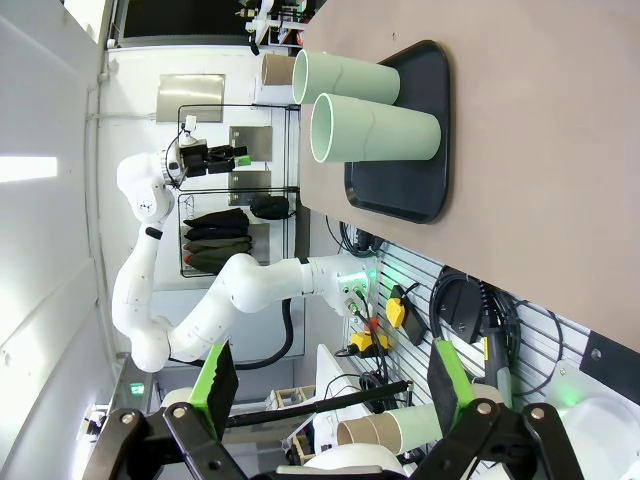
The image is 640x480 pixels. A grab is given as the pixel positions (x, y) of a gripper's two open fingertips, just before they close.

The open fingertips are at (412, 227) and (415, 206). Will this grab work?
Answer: Yes

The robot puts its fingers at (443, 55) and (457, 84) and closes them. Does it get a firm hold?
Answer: No

